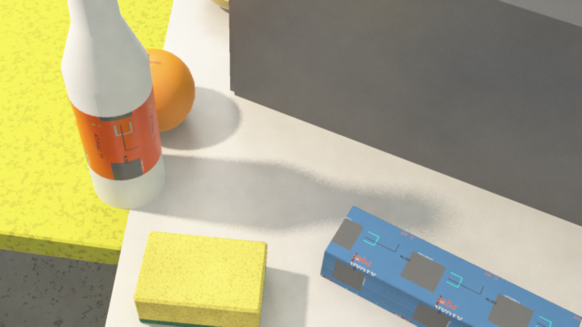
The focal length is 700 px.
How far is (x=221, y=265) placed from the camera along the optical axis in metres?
0.508

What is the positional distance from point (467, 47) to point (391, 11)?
0.061 metres

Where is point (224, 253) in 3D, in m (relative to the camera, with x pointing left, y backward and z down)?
(0.049, -0.514, 0.066)

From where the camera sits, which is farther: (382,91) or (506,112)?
(382,91)

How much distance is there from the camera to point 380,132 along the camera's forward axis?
2.018 feet

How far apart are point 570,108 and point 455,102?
86 mm

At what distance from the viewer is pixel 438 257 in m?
0.522

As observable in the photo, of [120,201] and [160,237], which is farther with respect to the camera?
[120,201]

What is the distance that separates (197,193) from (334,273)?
139 millimetres

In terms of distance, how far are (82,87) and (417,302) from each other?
278 millimetres

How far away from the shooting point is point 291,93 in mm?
627

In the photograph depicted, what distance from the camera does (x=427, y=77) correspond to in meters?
0.546

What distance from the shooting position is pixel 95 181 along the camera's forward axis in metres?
0.563

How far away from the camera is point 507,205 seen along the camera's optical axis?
60.4cm

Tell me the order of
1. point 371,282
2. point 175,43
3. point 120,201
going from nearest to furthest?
1. point 371,282
2. point 120,201
3. point 175,43

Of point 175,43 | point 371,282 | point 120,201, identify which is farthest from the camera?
point 175,43

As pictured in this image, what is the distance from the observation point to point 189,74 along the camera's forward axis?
1.986ft

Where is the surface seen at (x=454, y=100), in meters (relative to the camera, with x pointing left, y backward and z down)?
(-0.129, -0.551, -0.050)

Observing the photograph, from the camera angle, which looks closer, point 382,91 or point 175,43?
point 382,91

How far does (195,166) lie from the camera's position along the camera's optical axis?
609 mm

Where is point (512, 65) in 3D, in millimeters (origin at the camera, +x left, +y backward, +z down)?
(-160, -504, -71)

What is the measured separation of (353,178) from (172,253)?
0.593ft

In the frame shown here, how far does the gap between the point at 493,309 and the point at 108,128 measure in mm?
303
